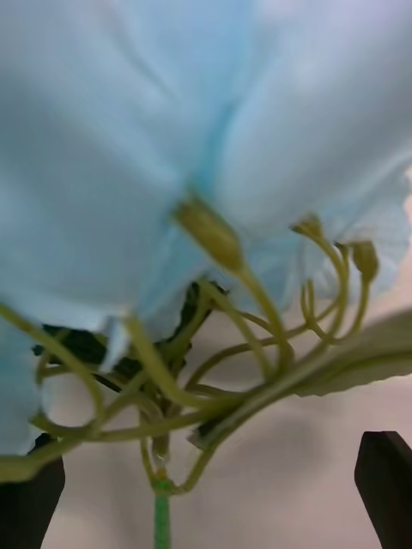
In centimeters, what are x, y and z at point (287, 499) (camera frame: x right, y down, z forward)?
(3.1, 8.0, 11.9)

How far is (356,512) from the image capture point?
0.387 ft

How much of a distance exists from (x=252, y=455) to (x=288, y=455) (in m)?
0.013

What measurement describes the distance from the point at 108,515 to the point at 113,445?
3.0 centimetres

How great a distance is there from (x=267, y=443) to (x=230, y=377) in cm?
2.7

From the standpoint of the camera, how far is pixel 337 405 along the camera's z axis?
0.384 ft

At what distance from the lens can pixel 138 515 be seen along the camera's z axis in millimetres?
124

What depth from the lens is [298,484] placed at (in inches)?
4.69

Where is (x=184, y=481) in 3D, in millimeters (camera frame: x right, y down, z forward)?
(-6, 76, 123)

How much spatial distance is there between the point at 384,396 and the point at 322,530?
53 millimetres

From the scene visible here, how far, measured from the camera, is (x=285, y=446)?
0.390 feet

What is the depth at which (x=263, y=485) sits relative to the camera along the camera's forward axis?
0.120 metres

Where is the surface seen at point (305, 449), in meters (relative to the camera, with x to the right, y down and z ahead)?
(0.037, 0.062, 0.118)

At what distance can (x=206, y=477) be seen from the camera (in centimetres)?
12.1

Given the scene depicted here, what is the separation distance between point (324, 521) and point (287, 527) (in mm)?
13

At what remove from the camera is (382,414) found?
116mm

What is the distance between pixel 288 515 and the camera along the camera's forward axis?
12.0cm

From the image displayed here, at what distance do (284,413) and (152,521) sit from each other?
0.064m
